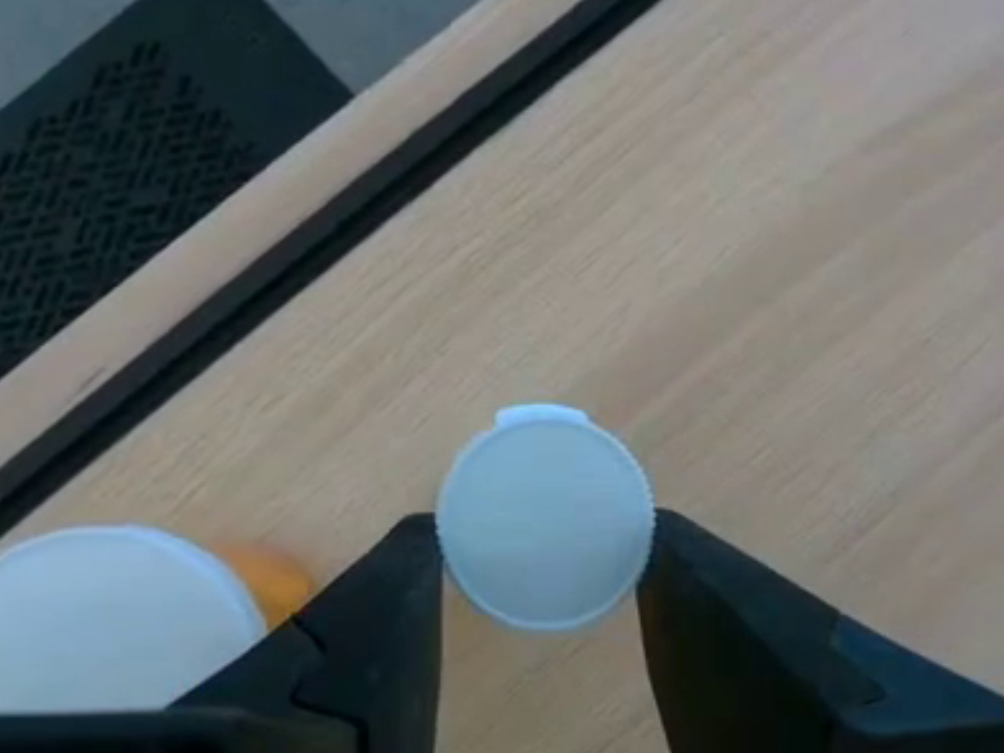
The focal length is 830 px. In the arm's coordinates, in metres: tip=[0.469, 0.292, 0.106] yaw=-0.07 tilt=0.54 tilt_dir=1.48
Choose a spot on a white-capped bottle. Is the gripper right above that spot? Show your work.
White-capped bottle: pixel (544, 516)
Going straight down, the gripper lands at: (535, 552)
Gap right in the image ~ 0.000 m
Gap up in the image ~ 0.004 m
Image right, in the arm's axes = (cos(yaw), sin(yaw)) = (cos(-0.07), sin(-0.07)) = (0.998, -0.070)
Image up, in the arm's axes = (-sin(yaw), cos(yaw)) = (0.070, 0.998)
Move = gap right * image right + gap up * image up = 0.000 * (0.998, -0.070) + 0.004 * (0.070, 0.998) = (0.000, 0.004) m
Target = tip + move = (0.469, 0.292) + (0.000, 0.004) = (0.469, 0.296) m
Distance to move = sqrt(0.000**2 + 0.004**2) = 0.004 m
Lined up (within 0.02 m)? 0.004 < 0.02, so yes
